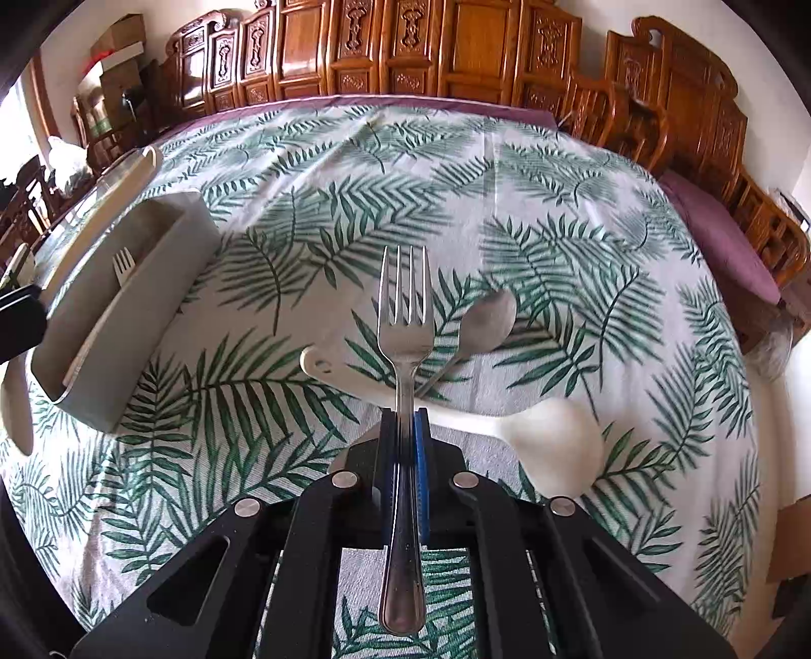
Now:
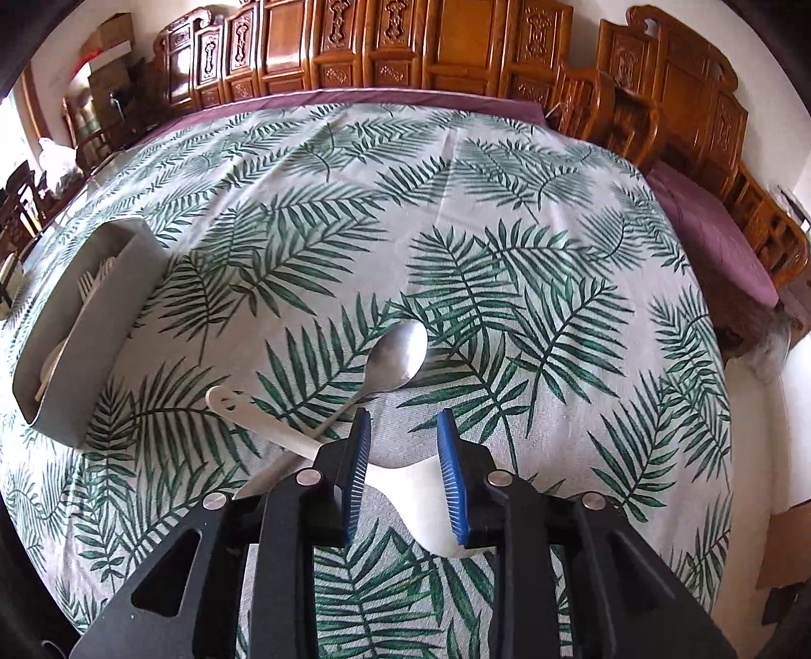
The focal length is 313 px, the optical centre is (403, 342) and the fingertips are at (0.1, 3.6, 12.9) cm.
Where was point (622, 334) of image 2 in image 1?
[658, 312]
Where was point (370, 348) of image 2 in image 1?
[462, 315]
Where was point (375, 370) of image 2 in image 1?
[475, 333]
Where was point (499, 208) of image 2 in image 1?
[544, 204]
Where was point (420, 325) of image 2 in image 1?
[508, 295]
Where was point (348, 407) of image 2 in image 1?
[448, 368]
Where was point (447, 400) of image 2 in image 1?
[534, 360]
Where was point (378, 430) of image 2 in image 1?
[479, 387]
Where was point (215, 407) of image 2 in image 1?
[310, 371]
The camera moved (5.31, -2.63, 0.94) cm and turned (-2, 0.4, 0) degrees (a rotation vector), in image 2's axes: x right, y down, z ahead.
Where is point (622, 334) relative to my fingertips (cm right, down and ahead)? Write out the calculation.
Same point in image 1: (658, 312)
Lens distortion: too large to triangulate
Depth ≈ 18.8 cm
Right of the camera ≈ 16.0 cm
Down from the camera ≈ -0.6 cm
From the fingertips = (right, down, depth) − fingertips = (16.0, -0.6, 18.8) − (0.1, 3.6, 12.9) = (15.9, -4.2, 5.9) cm
Would closing now pinch that exact spot? no
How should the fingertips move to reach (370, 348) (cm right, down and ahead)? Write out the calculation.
Same point in image 1: (462, 315)
Lens distortion: small
Without the rotation = (462, 315) rotated by (2, -0.4, 0) degrees = (460, 304)
Disparity in x = 460 − 370 = 90 px
Pixels from centre = 460 − 403 = 57 px
Depth = (focal length × move right − pixels from centre × move ahead) / disparity = (313 × 5.31 − 57 × 0.94) / 90 = (1662.03 − 53.58) / 90 = 1608.45 / 90 = 17.9 cm
Right of the camera = (x − centre x) × depth / focal length = (370 − 403) × 17.9 / 313 = -1.9 cm
Down from the camera = (y − centre y) × depth / focal length = (348 − 342) × 17.9 / 313 = 0.3 cm
From the fingertips = (right, down, depth) − fingertips = (-1.9, 0.3, 17.9) − (0.1, 3.6, 12.9) = (-2.0, -3.3, 5.0) cm
Would closing now pinch that exact spot? no
